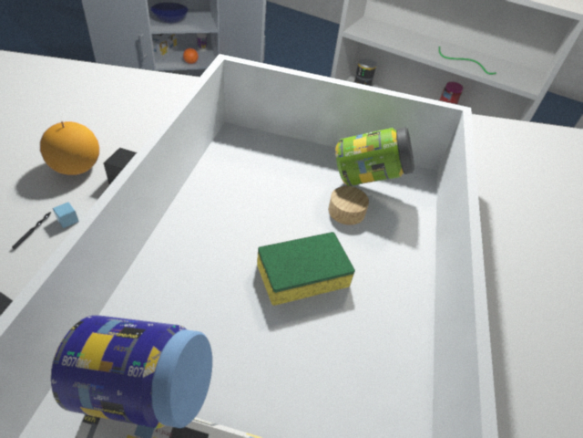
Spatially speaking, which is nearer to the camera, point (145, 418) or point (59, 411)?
point (145, 418)

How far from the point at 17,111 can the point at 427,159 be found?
695 mm

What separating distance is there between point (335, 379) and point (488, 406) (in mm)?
167

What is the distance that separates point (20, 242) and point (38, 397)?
0.716 ft

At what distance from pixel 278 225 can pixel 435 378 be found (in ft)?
0.911

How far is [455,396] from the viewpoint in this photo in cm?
40.1

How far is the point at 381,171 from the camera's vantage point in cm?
61.4

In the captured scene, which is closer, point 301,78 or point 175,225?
point 175,225

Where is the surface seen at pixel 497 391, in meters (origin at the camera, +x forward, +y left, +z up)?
(0.481, -0.226, -0.189)

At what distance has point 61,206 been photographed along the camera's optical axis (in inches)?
22.72

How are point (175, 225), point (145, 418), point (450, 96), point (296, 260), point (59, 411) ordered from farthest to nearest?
point (450, 96), point (175, 225), point (296, 260), point (59, 411), point (145, 418)

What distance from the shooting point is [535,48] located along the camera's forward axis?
1508 mm

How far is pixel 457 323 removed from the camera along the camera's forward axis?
446 millimetres

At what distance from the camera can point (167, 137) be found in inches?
21.98

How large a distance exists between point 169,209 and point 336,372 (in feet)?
1.043

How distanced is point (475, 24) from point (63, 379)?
66.20 inches

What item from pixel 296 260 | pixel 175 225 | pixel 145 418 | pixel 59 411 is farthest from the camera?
pixel 175 225

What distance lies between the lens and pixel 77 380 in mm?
320

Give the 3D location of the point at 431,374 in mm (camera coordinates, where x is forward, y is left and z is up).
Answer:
(484, -154, -171)

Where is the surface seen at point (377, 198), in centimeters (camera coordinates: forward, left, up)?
(67.8, -13.3, 3.2)

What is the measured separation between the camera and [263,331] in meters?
0.501

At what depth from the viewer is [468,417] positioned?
0.362 metres

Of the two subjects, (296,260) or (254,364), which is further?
(296,260)
